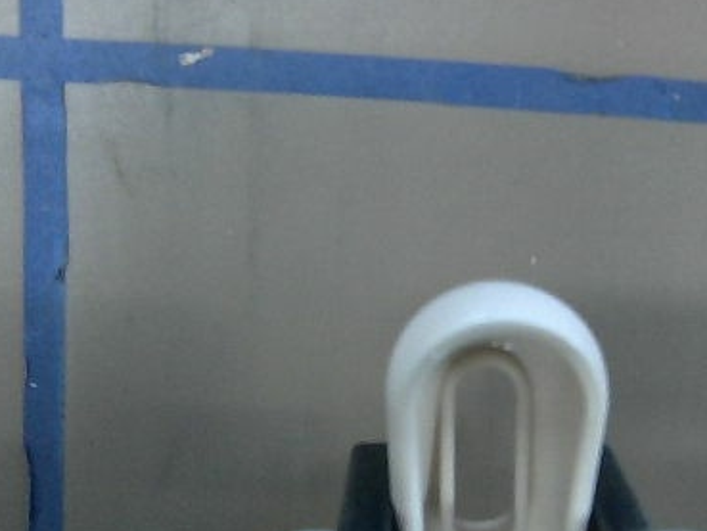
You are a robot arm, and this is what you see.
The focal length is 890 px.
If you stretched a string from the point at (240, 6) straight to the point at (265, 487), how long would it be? about 0.12 m
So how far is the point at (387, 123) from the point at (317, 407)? about 0.07 m
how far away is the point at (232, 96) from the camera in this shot about 0.21 m
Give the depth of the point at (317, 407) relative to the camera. about 0.22 m
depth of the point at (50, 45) about 0.21 m
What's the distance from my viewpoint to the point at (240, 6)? about 0.21 m
